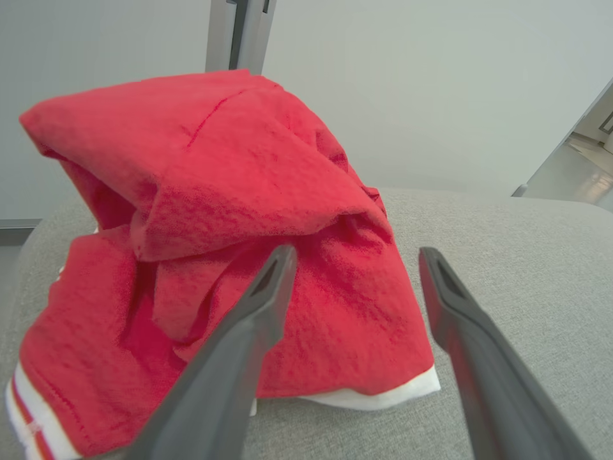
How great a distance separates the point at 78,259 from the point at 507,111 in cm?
88.8

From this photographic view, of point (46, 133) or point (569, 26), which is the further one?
point (569, 26)

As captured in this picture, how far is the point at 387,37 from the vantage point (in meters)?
0.520

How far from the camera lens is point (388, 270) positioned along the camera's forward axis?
0.146m

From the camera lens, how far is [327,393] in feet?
0.469

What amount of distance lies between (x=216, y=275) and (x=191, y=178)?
0.038 meters

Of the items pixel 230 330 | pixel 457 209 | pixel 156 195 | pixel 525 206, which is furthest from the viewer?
pixel 525 206

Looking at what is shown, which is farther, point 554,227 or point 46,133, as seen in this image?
point 554,227

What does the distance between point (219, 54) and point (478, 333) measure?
0.527 metres

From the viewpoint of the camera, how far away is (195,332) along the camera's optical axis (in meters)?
0.131

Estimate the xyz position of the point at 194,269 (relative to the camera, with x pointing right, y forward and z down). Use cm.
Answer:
(-4.2, 12.6, 1.5)

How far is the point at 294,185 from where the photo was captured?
12.5 cm

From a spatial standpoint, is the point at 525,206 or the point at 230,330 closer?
the point at 230,330

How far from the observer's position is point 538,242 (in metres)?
0.390

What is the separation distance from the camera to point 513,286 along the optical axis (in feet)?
0.988

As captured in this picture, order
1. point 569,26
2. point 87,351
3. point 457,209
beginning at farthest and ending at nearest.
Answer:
point 569,26 → point 457,209 → point 87,351

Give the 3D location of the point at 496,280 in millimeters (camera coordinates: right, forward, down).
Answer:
(197, 302, 53)

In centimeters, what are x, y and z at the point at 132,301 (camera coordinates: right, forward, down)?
(-7.6, 14.6, 3.2)

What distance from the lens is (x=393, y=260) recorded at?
0.149 m

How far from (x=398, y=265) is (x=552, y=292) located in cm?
28.2

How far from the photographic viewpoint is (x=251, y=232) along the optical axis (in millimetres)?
119

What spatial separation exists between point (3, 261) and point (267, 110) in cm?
66.4

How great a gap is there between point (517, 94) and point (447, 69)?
246 mm
